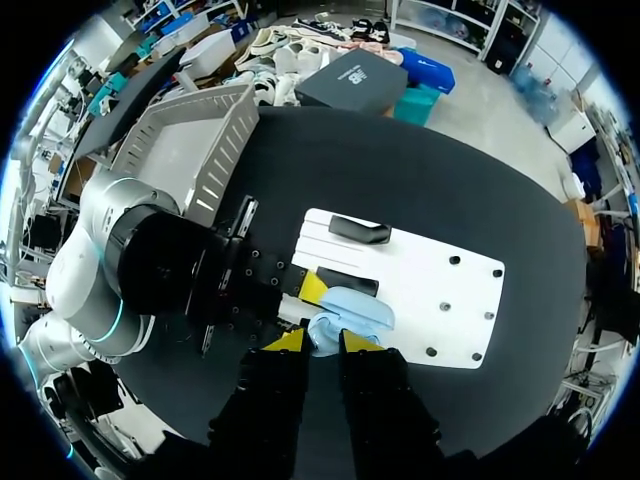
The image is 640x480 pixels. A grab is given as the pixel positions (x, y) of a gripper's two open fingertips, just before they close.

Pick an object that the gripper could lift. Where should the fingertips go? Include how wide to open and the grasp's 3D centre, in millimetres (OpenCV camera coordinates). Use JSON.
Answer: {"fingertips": [[354, 251], [361, 217]], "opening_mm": 42, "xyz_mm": [40, -20, 247]}

